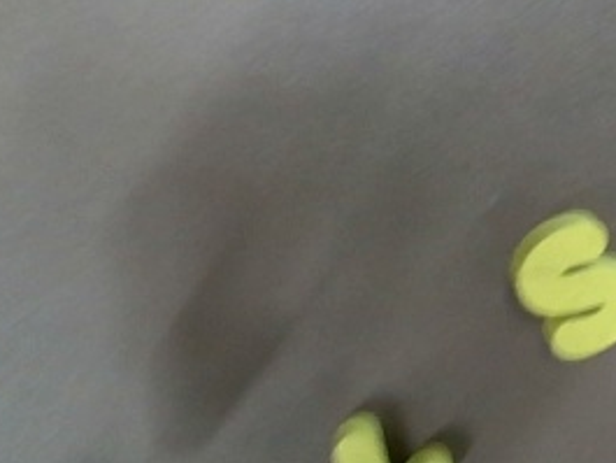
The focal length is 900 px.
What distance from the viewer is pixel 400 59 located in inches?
6.19

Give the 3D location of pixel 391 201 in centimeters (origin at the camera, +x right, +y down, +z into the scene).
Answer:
(1.5, -0.6, 16.4)

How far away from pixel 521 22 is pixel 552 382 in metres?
0.069

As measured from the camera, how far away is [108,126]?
162mm

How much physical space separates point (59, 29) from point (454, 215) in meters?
0.077

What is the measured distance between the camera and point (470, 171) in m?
0.162

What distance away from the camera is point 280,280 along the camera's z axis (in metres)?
0.168

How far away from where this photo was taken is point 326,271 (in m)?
0.167

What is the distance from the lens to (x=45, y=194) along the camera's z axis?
16.5cm

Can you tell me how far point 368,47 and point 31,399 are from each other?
0.091 meters

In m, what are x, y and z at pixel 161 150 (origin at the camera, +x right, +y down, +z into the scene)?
(-0.026, -0.015, 0.163)

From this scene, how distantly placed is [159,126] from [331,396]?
0.060m

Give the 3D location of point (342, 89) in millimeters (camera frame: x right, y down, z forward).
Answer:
(6, -25, 159)

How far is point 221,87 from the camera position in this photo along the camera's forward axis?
0.523ft

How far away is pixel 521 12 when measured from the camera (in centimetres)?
15.5

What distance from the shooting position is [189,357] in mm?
172
